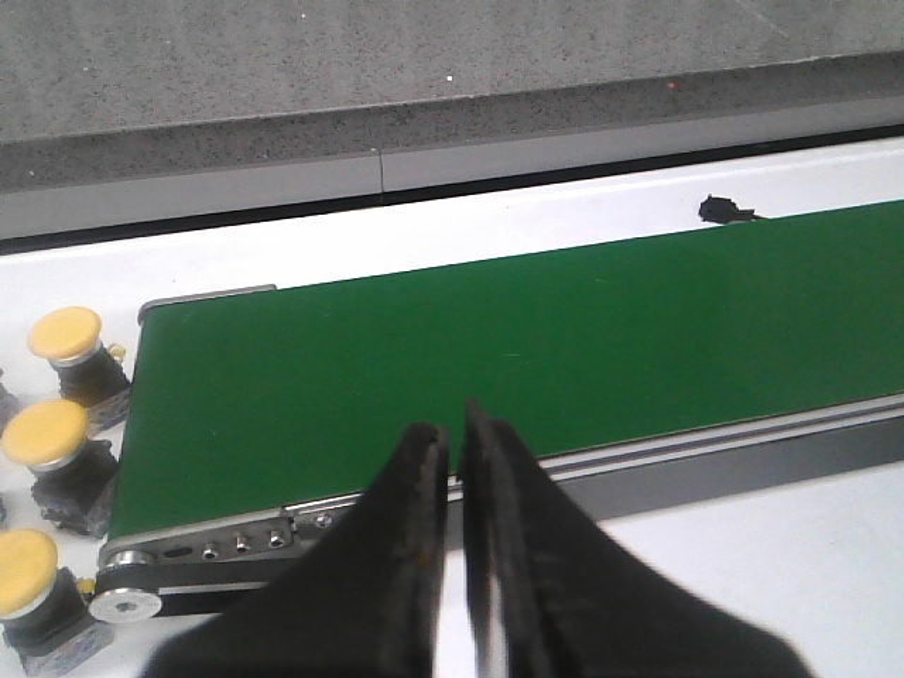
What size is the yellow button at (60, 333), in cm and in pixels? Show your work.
Real size ~ 3.7 cm
Edge pixels: (30, 333), (98, 333)
Size in pixels = 98 - 30 = 68 px
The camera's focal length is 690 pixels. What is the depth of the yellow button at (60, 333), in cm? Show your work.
Distance from the camera = focal length * real size / size in pixels = 690 * 3.7 / 68 = 37.5 cm
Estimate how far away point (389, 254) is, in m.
0.552
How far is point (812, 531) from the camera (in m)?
0.378
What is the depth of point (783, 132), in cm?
64.8
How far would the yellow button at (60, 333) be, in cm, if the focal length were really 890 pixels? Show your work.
Distance from the camera = focal length * real size / size in pixels = 890 * 3.7 / 68 = 48.4 cm
